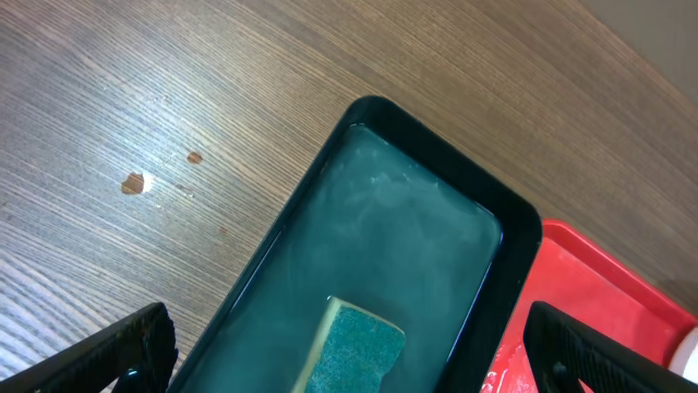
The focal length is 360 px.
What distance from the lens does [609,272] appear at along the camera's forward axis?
1.092ft

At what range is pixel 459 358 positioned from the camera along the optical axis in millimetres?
277

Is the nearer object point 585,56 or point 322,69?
point 322,69

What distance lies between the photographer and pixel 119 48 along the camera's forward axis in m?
0.254

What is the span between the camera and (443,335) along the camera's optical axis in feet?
0.935

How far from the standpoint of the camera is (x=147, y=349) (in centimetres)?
8.5

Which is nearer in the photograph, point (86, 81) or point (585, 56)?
point (86, 81)

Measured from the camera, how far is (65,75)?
241mm

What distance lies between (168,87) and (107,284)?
143mm

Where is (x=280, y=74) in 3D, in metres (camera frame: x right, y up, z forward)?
(-0.056, 0.099, 0.285)

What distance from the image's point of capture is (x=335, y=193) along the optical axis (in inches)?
10.97

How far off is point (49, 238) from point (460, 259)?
0.975 ft

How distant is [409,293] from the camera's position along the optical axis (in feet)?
0.928

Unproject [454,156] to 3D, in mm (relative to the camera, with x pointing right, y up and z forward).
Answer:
(81, 32, 275)

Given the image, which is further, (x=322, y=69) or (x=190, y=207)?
(x=322, y=69)

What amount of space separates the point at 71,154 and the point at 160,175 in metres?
0.057

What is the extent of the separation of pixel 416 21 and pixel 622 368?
0.331 m
